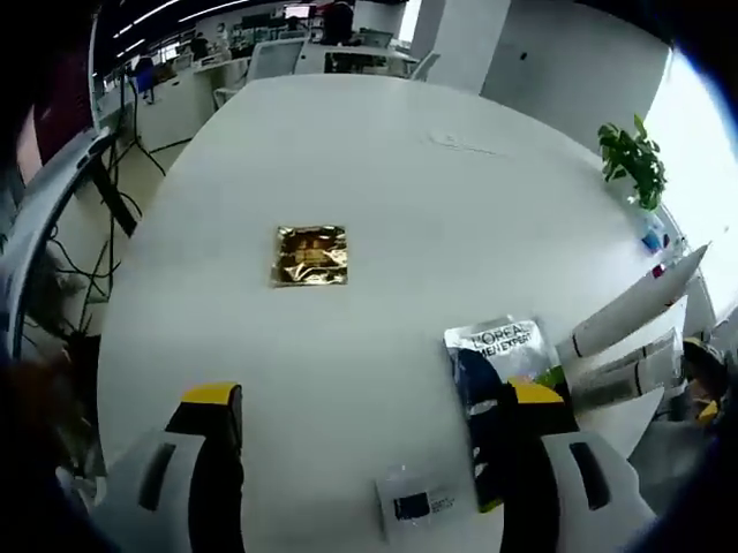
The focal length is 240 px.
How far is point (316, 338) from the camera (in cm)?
16.8
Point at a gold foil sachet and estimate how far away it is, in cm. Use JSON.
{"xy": [311, 252], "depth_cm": 20.6}
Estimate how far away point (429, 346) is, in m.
0.175
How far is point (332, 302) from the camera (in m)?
0.184
